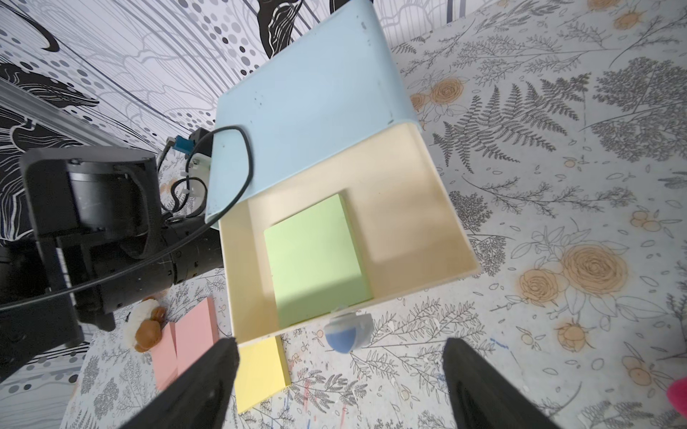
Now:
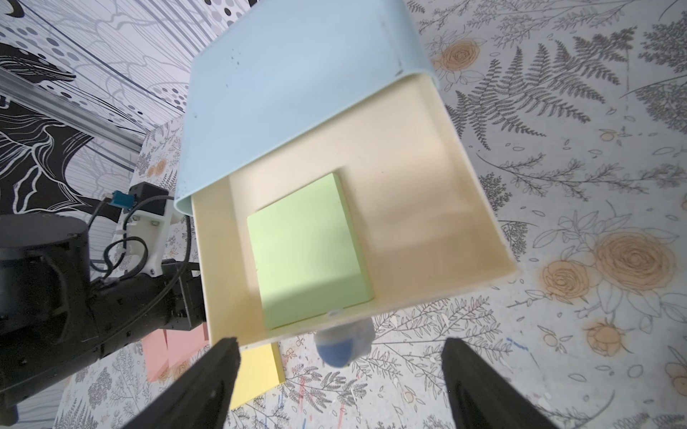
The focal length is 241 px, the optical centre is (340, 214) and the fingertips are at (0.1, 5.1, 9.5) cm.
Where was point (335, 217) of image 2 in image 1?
[340, 229]
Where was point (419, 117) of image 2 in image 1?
[408, 153]
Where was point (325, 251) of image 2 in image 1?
[331, 257]
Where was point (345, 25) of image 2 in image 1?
[349, 81]
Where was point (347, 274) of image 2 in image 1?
[350, 277]
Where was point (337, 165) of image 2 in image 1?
[342, 187]
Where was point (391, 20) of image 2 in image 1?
[385, 81]
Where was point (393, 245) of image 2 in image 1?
[388, 253]
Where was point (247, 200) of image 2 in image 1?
[264, 216]
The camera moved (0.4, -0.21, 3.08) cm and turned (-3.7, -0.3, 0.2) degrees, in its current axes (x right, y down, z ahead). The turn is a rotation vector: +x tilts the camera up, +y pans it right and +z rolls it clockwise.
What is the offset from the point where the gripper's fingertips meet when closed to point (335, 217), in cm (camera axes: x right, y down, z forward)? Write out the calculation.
In image 1: (340, 229)
Lens distortion: small
Without the rotation = (340, 229) rotated by (3.7, 0.3, -0.2) degrees = (341, 213)
Shift in x = 341 - 335 = 6 px, too small to triangulate
Depth by eye ≈ 15.1 cm
Right of the camera = (x - centre x) · depth / focal length = (335 - 340) · 15.1 / 241 = -0.3 cm
Down from the camera = (y - centre y) · depth / focal length = (217 - 214) · 15.1 / 241 = 0.2 cm
From the fingertips = (right, down, depth) - fingertips = (-0.3, 0.2, 15.1) - (0.1, 5.1, 9.5) = (-0.4, -4.9, 5.6) cm
Between the fingers? no
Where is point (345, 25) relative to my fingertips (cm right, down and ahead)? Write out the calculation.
In image 1: (349, 81)
Lens distortion: small
Without the rotation = (349, 81) rotated by (3.7, 0.3, -0.2) degrees = (350, 60)
Shift in y = 60 - 25 = 35 px
Pixels from centre = 60 - 214 = -154 px
Depth = (focal length · move down - pixels from centre · move ahead) / shift = (241 · (-0.21) - (-154) · 3.08) / 35 = (-50.61 - (-474.32)) / 35 = 423.71 / 35 = 12.1 cm
Right of the camera ≈ 0.3 cm
Down from the camera ≈ -8.9 cm
From the fingertips = (right, down, depth) - fingertips = (0.3, -8.9, 12.1) - (0.1, 5.1, 9.5) = (0.2, -14.0, 2.6) cm
Between the fingers? no
